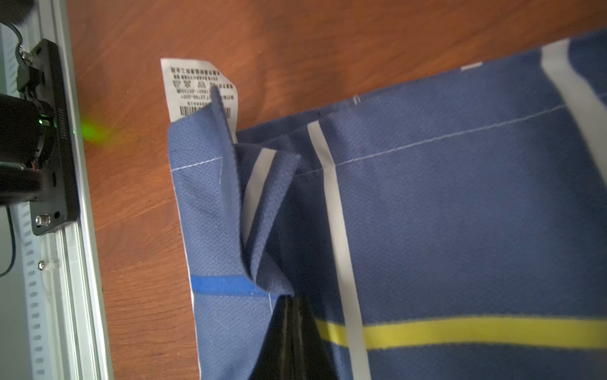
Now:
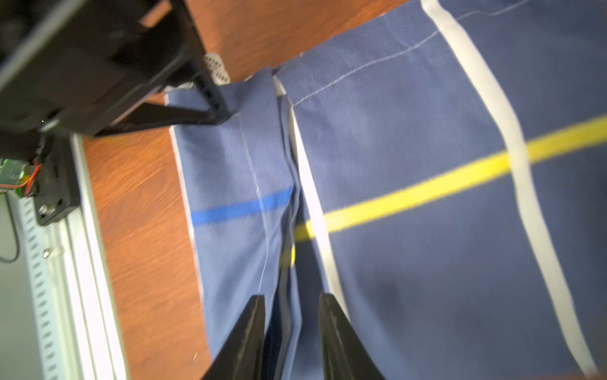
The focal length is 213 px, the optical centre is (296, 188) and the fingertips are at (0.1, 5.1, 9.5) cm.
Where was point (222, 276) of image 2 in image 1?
[222, 363]
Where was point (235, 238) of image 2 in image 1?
[237, 320]
